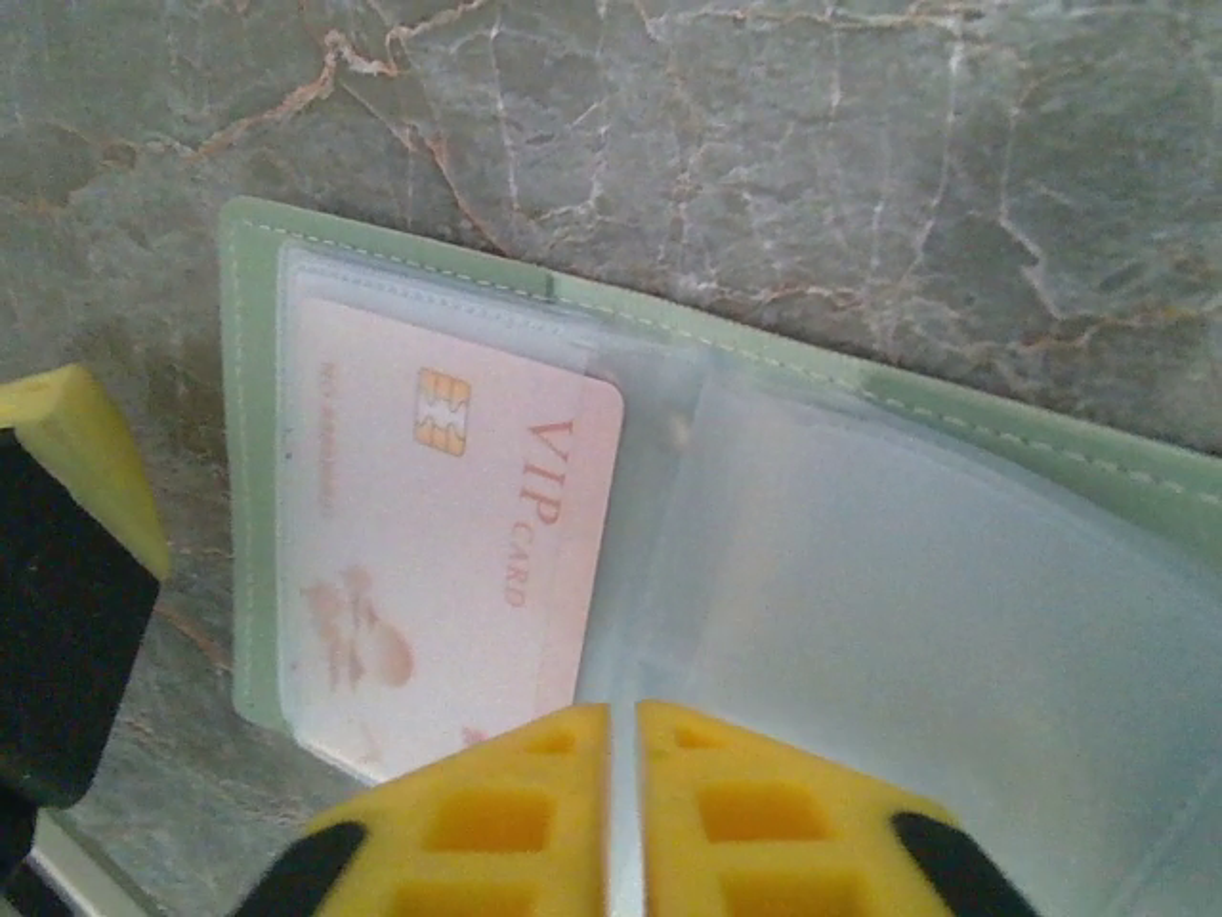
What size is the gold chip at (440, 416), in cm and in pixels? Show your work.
Actual size ~ 1.2 cm
Endpoints: (437, 450), (445, 374)
Size in the image = sqrt((445 - 437)**2 + (450 - 374)**2) = 76 px
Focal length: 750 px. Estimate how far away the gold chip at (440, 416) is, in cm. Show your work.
Distance from the camera = focal length * actual size / size in the image = 750 * 1.2 / 76 = 11.8 cm
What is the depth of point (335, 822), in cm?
6.4
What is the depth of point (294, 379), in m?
0.132
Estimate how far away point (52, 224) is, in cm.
15.6
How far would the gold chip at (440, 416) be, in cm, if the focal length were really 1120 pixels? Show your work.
Distance from the camera = focal length * actual size / size in the image = 1120 * 1.2 / 76 = 17.7 cm
